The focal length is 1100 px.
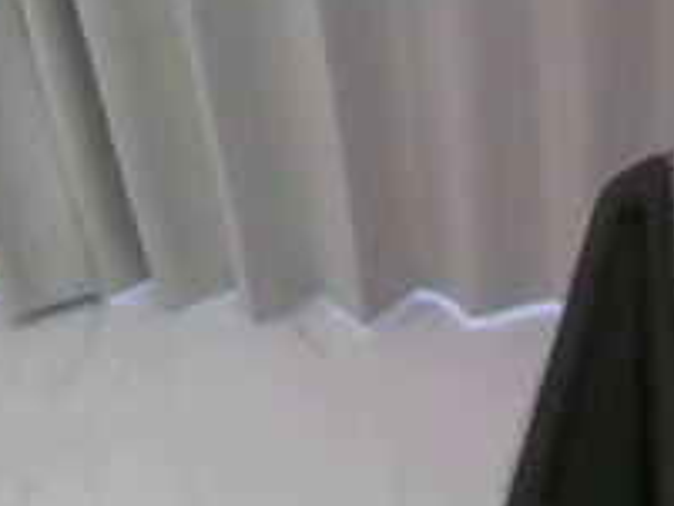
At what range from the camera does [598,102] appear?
1.518 meters

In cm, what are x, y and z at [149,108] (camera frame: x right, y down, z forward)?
(-26.3, -21.4, 170.7)

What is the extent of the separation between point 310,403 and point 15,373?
0.463 meters

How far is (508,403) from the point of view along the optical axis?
1.549 metres

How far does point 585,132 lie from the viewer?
5.057 feet

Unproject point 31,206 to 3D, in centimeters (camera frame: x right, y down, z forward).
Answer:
(-45.7, -7.5, 184.8)

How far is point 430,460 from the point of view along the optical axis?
149.8 cm

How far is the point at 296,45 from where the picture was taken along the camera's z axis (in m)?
1.586

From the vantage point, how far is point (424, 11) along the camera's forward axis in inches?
60.25

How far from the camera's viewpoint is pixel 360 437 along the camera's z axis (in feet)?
5.112

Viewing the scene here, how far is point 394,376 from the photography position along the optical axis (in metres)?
1.657

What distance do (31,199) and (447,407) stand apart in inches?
29.22

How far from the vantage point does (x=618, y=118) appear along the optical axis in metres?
1.535

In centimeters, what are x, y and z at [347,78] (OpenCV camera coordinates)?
(2.3, -24.8, 157.9)

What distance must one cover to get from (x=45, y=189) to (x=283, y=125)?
0.411 m
